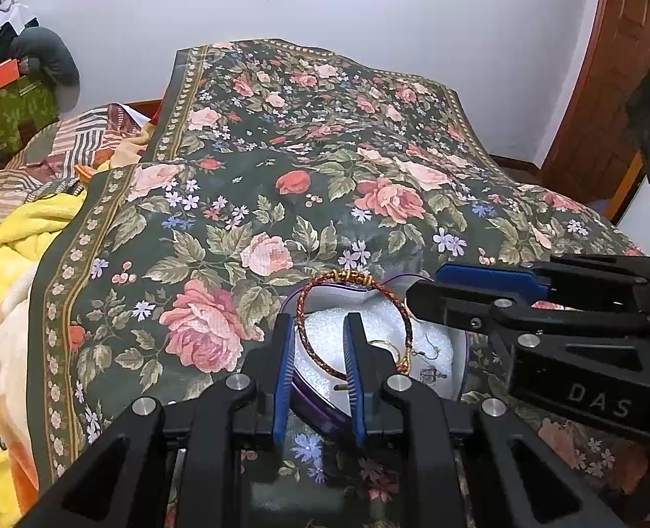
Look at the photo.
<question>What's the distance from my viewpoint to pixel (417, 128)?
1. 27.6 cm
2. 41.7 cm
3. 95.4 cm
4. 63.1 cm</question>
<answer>4.</answer>
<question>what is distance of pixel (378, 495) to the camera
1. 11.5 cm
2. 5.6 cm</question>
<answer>1.</answer>
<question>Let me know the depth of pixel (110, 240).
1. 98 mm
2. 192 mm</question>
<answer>2.</answer>
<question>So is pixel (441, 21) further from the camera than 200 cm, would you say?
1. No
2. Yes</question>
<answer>1.</answer>
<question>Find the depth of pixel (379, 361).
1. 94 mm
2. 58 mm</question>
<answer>1.</answer>
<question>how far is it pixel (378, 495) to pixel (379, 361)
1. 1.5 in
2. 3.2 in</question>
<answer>2.</answer>
